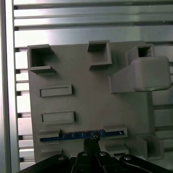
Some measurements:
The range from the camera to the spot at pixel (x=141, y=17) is 11 inches.
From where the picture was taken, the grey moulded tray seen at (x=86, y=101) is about 10 inches away.
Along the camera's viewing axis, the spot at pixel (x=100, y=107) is 10 inches out.
